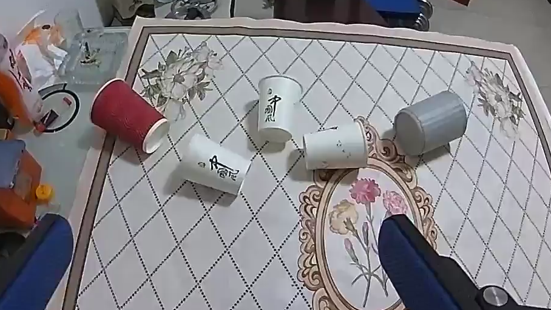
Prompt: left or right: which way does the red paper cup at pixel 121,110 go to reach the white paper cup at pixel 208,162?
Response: Right.

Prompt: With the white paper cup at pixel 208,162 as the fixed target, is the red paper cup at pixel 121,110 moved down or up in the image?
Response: Down.

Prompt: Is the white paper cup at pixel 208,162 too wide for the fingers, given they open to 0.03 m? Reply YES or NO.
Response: YES.

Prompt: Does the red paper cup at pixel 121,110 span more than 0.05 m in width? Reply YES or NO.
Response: YES.

